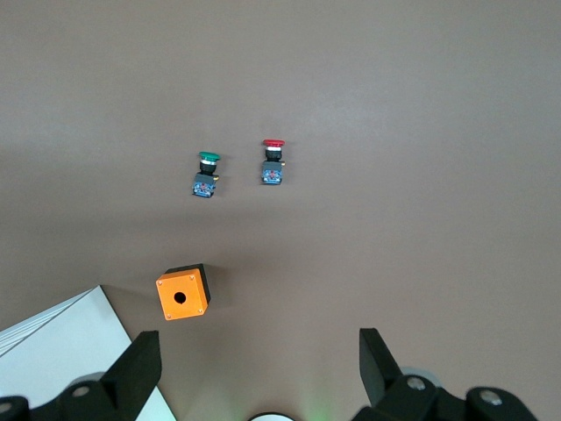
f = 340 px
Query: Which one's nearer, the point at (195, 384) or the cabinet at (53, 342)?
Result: the cabinet at (53, 342)
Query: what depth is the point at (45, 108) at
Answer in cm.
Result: 61.1 cm
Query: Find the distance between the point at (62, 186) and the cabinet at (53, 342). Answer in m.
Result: 0.288 m
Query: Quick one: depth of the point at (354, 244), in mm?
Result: 648 mm
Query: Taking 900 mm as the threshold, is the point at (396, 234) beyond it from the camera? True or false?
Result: false
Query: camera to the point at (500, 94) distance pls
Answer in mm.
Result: 596 mm
